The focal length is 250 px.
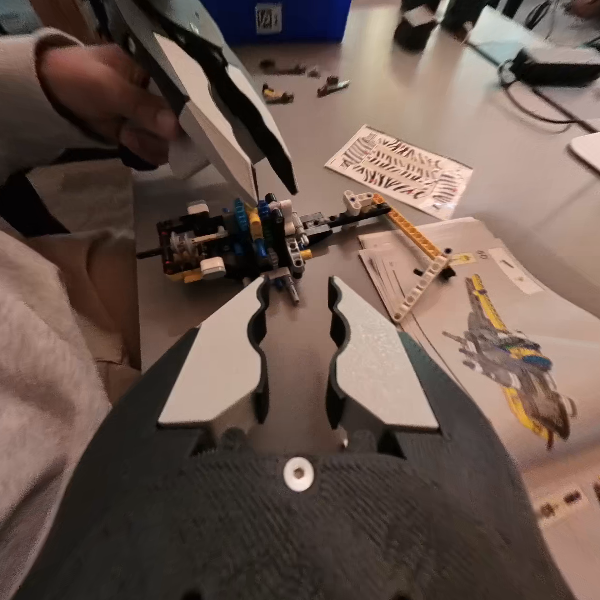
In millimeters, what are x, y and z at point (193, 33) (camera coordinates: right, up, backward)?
(-67, 169, -160)

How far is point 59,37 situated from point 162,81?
0.124m

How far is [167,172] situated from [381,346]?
0.944 ft

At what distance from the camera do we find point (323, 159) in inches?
11.41

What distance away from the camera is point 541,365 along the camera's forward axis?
16.4 centimetres

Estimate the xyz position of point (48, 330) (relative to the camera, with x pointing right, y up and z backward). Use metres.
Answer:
(-0.159, -0.019, -0.159)

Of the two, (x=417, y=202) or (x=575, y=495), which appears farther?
(x=417, y=202)

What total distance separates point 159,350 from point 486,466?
0.189 m

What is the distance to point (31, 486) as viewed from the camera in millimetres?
127

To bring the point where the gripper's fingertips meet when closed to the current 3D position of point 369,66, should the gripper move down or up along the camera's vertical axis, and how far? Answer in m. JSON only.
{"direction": "up", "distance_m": 0.362}

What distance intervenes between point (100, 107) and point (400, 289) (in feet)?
0.860

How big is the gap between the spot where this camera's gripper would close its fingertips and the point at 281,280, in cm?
5.6

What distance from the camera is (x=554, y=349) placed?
17.1 cm

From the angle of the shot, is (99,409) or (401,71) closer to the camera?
(99,409)

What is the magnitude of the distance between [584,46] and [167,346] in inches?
141.86

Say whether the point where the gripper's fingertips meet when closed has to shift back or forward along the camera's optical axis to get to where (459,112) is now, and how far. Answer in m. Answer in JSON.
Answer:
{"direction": "forward", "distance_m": 0.200}

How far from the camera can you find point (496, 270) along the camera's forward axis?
22.5 centimetres

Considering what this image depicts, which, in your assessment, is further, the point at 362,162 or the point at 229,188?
the point at 362,162

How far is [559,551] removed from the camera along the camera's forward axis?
0.138m

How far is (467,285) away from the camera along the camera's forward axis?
0.216 metres

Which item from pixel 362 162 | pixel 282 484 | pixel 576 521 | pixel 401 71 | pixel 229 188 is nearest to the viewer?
pixel 282 484

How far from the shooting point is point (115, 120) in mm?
188

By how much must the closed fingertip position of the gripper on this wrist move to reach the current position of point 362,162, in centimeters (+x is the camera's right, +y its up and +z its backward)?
(7.2, 14.3, -13.7)

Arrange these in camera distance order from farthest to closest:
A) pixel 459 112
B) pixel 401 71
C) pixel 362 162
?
pixel 401 71 > pixel 459 112 > pixel 362 162

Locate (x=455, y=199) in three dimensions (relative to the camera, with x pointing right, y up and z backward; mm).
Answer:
(167, 108, -271)

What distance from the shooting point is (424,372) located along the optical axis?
0.076m

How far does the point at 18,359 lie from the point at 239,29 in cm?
53.1
